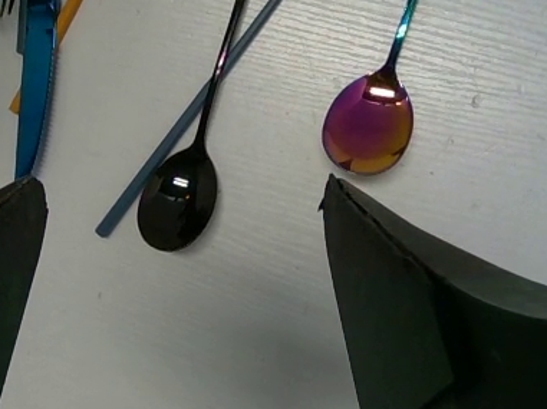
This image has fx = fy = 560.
**Forward distance along the approach axis, fingertips to the purple spoon at pixel 368,128?**
7.9 centimetres

**In the approach direction, what's the distance between the fingertips and the black spoon at pixel 175,207?**
6.5 centimetres

**How far forward, along the gripper's axis, is the grey-blue stick from the tips of the jaws?**
11.5 centimetres

**Tell me if the tool tip is pointed at the purple spoon at pixel 368,128 with no more than 4 centimetres of miss. Write 1 for yes and 0 for no.**
0

**Quick one: lateral offset from the jaws to the black spoon at pixel 175,207?**
left by 1.0 centimetres

**Does the ray from the fingers go within 5 centimetres of the grey-blue stick? Write 1 for yes and 0 for no.**
0

